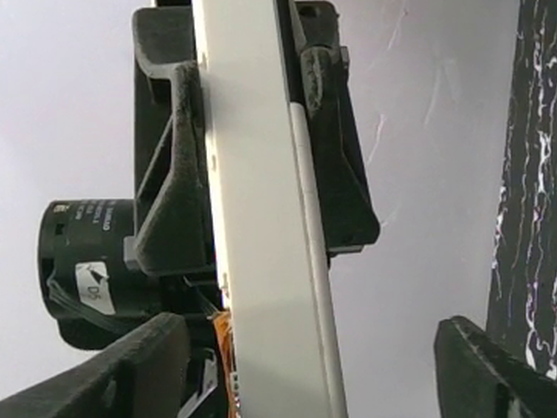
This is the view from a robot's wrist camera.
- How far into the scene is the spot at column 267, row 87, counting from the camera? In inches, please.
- 6.1 in, roughly.
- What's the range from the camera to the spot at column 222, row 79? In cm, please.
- Roughly 15.6 cm.
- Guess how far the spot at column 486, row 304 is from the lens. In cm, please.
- That's 75.3 cm.
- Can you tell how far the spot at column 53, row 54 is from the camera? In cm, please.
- 72.8 cm, roughly.
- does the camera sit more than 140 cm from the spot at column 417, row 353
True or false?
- false
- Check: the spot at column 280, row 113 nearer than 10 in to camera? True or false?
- true
